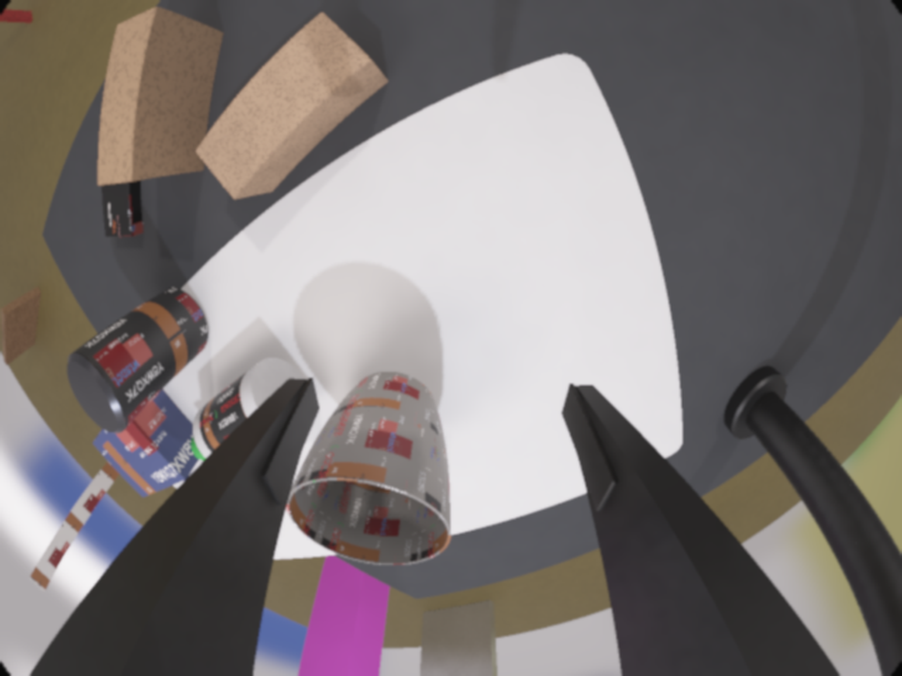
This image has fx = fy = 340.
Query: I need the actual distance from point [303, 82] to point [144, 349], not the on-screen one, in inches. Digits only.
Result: 8
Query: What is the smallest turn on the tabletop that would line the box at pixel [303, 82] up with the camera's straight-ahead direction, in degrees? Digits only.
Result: 51
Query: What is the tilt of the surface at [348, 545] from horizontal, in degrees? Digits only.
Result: 90
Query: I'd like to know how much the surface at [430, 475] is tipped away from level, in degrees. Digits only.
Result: 88
